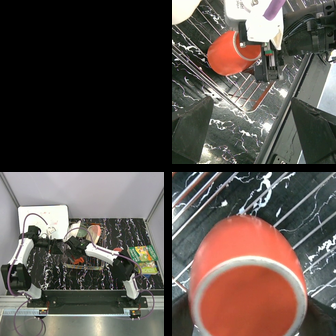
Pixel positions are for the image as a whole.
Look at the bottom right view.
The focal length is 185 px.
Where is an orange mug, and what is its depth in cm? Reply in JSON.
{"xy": [248, 296], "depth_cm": 9.5}
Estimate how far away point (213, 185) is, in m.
0.191
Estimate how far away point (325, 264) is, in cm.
22.5
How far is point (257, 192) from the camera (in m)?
0.195
